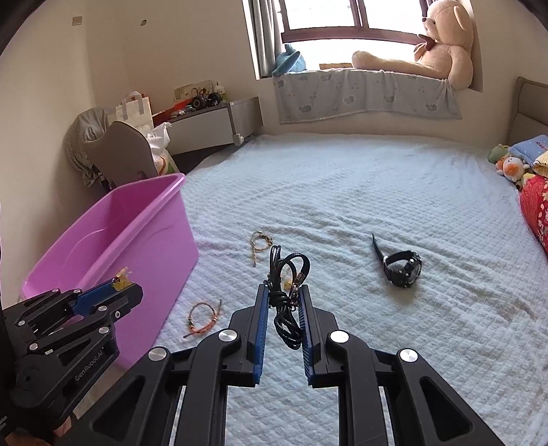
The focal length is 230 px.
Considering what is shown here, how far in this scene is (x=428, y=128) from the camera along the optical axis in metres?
1.066

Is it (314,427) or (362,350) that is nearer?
(362,350)

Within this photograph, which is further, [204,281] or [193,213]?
[193,213]

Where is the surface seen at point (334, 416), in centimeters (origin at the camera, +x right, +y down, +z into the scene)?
(7.1, 22.9, 19.0)

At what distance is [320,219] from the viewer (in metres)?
0.524

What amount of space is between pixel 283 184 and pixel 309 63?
1.398 m

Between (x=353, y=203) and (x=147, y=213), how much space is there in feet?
1.582

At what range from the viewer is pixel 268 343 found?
294 mm

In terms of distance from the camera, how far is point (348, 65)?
54.55 inches

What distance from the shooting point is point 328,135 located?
1185mm

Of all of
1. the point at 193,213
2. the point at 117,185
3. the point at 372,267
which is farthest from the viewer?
the point at 117,185

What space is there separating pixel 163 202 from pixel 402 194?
1.987ft

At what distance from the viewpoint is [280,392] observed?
229 mm

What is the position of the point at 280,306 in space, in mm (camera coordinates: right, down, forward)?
(3, 44, 115)

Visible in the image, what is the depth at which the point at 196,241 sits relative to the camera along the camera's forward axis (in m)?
0.525

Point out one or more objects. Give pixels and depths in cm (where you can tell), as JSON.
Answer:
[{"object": "coiled black cord bracelet", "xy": [286, 314]}, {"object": "black watch", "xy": [402, 268]}, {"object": "teddy bear", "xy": [443, 42]}, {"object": "braided bracelet", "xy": [259, 242]}, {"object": "grey chair", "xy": [123, 156], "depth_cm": 81.3}, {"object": "pink bin", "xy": [115, 240], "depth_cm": 24.0}]

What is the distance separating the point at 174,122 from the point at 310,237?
3.220ft

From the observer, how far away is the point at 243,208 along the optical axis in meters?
0.628
